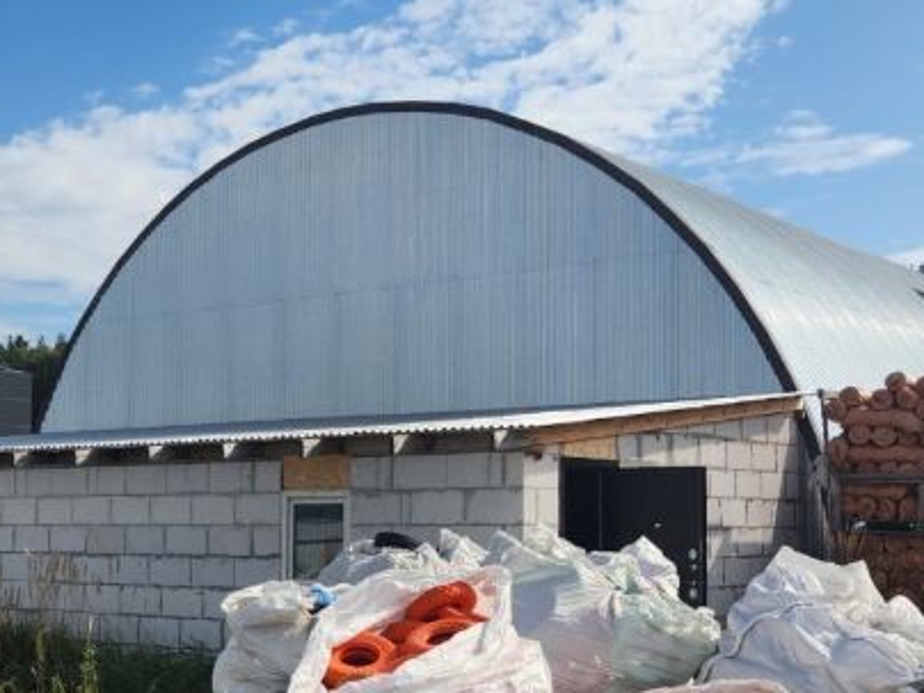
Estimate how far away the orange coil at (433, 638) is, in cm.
689.5
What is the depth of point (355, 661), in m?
6.742
